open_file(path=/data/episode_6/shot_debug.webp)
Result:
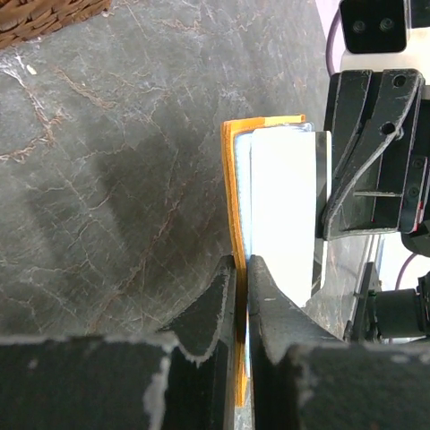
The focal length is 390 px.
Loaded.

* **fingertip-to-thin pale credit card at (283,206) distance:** 3 centimetres
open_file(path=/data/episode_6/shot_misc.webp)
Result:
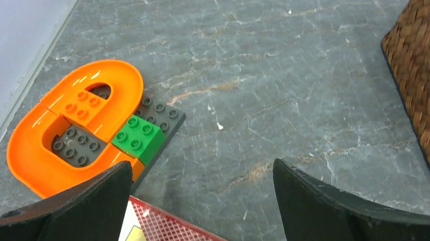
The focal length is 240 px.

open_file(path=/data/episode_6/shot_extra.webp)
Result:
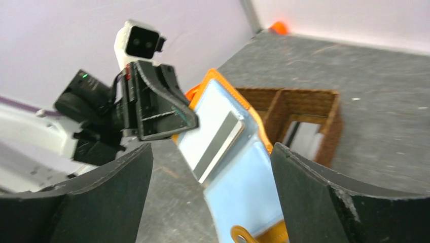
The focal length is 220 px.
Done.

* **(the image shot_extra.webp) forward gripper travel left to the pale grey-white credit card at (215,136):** 4 centimetres
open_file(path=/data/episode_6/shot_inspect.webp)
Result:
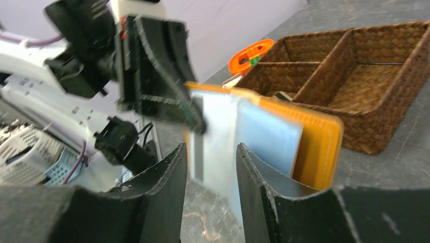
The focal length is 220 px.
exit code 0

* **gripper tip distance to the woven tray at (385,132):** 25 centimetres
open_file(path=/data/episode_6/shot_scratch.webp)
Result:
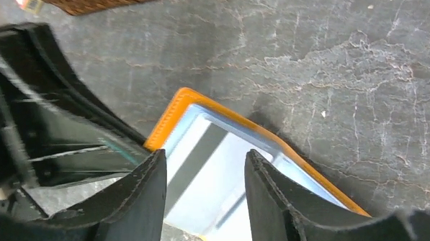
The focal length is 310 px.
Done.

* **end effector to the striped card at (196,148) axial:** 3 centimetres
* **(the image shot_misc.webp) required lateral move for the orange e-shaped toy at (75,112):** left
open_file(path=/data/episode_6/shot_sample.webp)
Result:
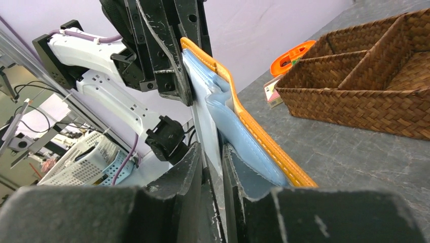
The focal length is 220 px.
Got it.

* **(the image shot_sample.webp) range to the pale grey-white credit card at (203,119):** 15 centimetres
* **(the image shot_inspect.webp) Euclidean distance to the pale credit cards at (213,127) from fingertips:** 4 centimetres
